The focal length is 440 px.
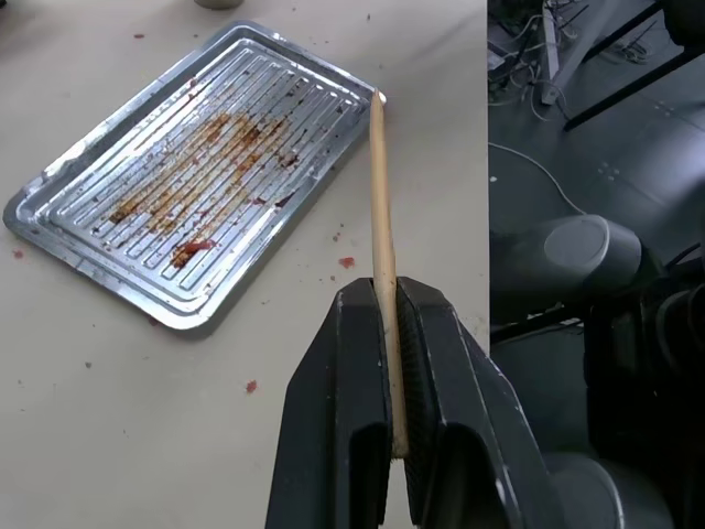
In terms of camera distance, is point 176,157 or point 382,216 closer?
point 382,216

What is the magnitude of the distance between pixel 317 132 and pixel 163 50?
0.473 ft

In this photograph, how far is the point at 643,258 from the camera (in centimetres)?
40.1

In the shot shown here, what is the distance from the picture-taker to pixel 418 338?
72 mm

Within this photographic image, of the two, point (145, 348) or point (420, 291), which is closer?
point (420, 291)

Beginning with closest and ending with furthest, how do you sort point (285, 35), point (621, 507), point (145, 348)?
point (145, 348) < point (621, 507) < point (285, 35)

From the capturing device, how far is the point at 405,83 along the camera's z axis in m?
0.32

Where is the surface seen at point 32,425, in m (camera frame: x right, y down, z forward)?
(-0.137, 0.069, 0.184)

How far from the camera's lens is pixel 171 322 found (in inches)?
8.24

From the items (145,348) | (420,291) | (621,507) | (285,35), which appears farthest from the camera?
(285,35)

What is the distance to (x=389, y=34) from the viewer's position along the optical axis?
35.4 cm

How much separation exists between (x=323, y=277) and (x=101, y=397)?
116 mm

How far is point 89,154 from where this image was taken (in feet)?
0.85

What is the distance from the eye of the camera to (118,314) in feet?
0.70

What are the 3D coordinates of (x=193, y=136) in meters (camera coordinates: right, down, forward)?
(-0.100, -0.081, 0.276)

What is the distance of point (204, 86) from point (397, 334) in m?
0.28

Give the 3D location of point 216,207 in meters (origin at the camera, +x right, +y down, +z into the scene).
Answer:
(-0.077, -0.032, 0.249)

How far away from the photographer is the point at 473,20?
374mm

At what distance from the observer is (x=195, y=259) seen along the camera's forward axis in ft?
0.75

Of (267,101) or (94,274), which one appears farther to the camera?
(267,101)

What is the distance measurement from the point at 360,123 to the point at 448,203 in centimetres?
8.3

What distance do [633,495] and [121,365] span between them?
1.098 feet

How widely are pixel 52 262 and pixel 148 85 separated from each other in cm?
14.7
